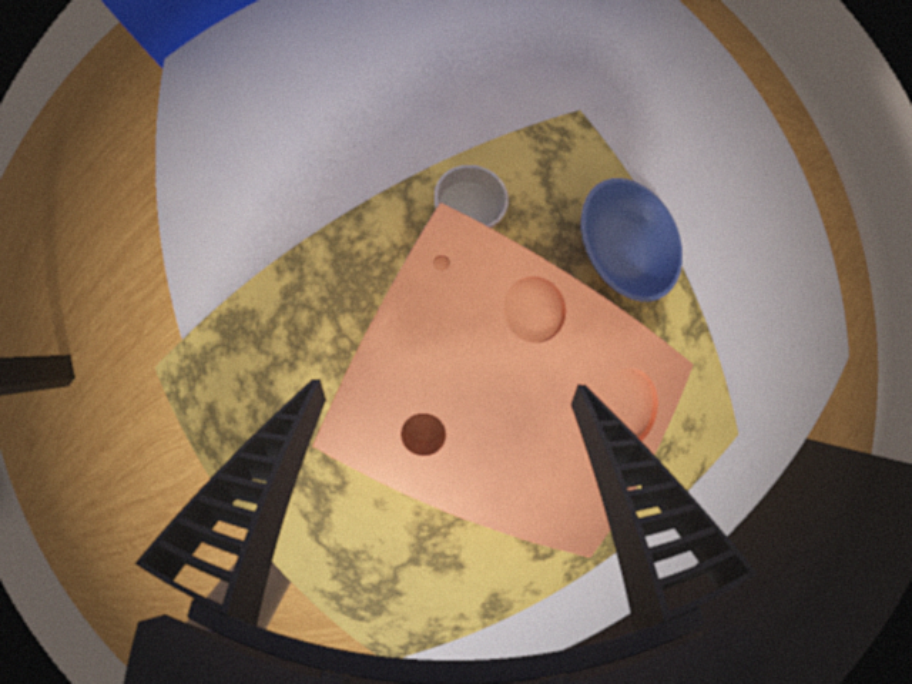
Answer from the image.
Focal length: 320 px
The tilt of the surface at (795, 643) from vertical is 0 deg.
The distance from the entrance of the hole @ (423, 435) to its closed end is 2.5 cm.
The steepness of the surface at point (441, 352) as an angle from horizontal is 0 deg.
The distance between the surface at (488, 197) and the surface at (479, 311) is 9.4 cm.
